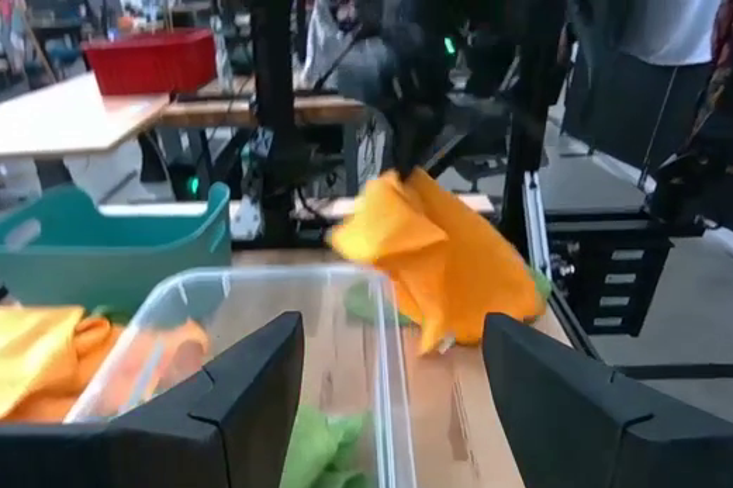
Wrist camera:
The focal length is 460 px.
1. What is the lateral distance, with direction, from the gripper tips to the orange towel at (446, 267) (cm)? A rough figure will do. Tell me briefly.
9 cm right.
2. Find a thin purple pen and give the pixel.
I can't see the thin purple pen here.
